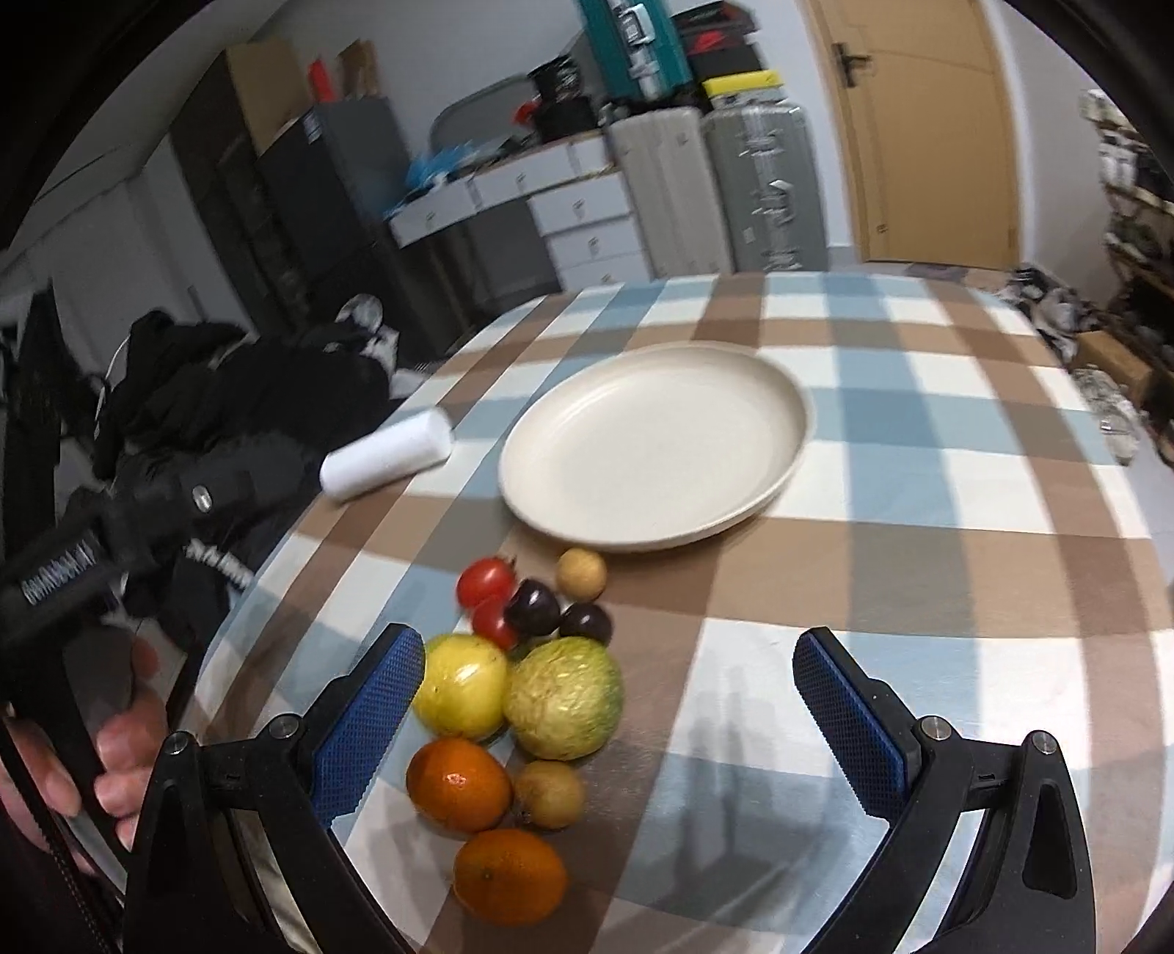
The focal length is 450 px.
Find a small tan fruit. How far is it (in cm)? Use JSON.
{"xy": [580, 574], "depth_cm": 21.4}
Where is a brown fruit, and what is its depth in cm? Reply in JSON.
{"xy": [549, 794], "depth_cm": 13.9}
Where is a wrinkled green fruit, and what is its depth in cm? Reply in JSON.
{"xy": [563, 697], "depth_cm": 14.8}
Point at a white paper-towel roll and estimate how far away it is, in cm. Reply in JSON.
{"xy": [387, 456], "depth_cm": 34.6}
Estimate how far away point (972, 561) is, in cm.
17.0
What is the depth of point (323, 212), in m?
1.381
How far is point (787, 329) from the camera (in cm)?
37.1
